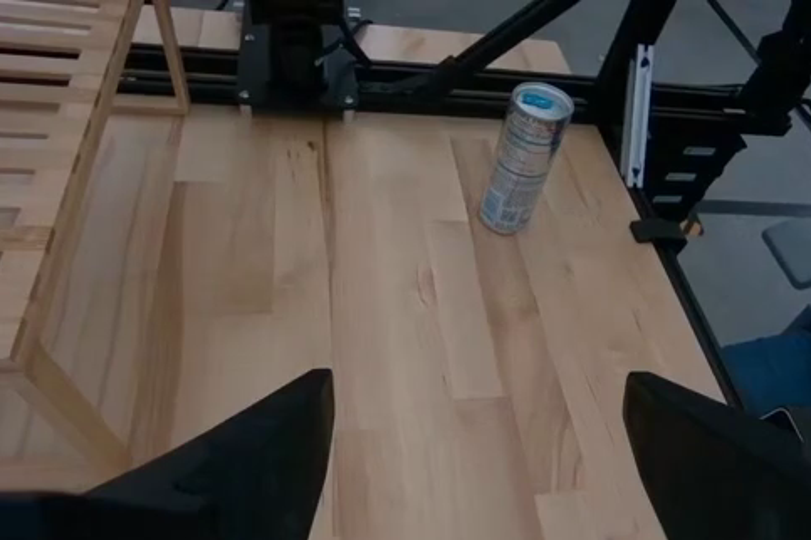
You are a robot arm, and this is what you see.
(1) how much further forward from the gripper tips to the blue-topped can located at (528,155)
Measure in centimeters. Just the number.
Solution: 38.3
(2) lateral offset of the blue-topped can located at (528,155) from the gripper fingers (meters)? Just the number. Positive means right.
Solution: +0.060
